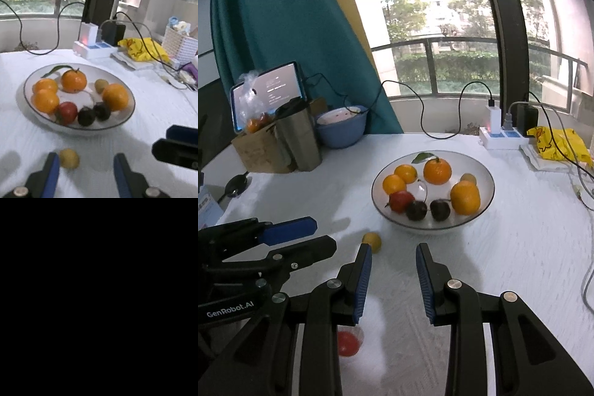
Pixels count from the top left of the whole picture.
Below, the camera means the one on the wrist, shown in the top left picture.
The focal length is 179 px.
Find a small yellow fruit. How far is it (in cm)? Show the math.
Pixel: (69, 157)
Edge pixels: (67, 148), (71, 169)
Size in pixels = √((71 - 67)² + (169 - 148)²) = 21 px
True size ≈ 2.5 cm
Distance from the camera = focal length · true size / size in pixels = 179 · 2.5 / 21 = 21.3 cm
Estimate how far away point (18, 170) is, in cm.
18.6
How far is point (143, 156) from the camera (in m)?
0.237
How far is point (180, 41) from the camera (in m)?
0.460
